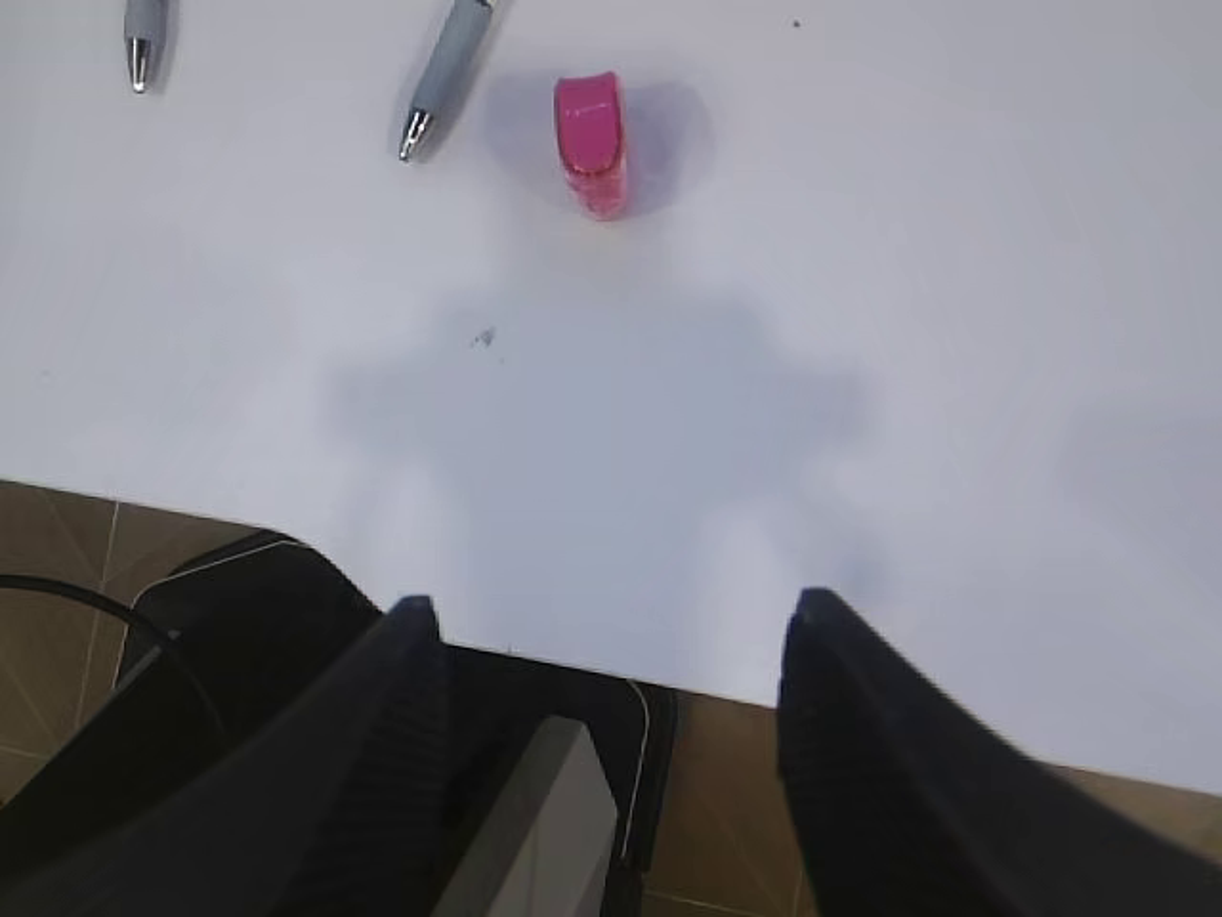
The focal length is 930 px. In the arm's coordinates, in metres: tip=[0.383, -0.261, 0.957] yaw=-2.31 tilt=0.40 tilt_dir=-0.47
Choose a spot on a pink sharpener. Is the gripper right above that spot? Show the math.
Pink sharpener: pixel (592, 138)
Spot straight below the gripper: (658, 482)
Gap right in the image ≈ -0.017 m
Gap up in the image ≈ 0.100 m
Image right, in the arm's axes = (cos(yaw), sin(yaw)) = (cos(-2.31), sin(-2.31)) = (-0.674, -0.739)
Image up, in the arm's axes = (-sin(yaw), cos(yaw)) = (0.739, -0.674)
Move = gap right × image right + gap up × image up = -0.017 × (-0.674, -0.739) + 0.100 × (0.739, -0.674) = (0.085, -0.055) m
Target = tip + move = (0.383, -0.261) + (0.085, -0.055) = (0.468, -0.316) m
Length of the move = √(0.085² + (-0.055)²) = 0.101 m
Lined up (within 0.02 m)? 0.101 ≥ 0.02, so no
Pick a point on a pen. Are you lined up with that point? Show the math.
Pen: pixel (430, 104)
Spot straight below the gripper: (658, 482)
Gap right in the image ≈ -0.071 m
Gap up in the image ≈ 0.119 m
Image right, in the arm's axes = (cos(yaw), sin(yaw)) = (cos(-2.31), sin(-2.31)) = (-0.674, -0.739)
Image up, in the arm's axes = (-sin(yaw), cos(yaw)) = (0.739, -0.674)
Move = gap right × image right + gap up × image up = -0.071 × (-0.674, -0.739) + 0.119 × (0.739, -0.674) = (0.136, -0.028) m
Target = tip + move = (0.383, -0.261) + (0.136, -0.028) = (0.519, -0.289) m
Length of the move = √(0.136² + (-0.028)²) = 0.139 m
Lined up (within 0.02 m)? 0.139 ≥ 0.02, so no
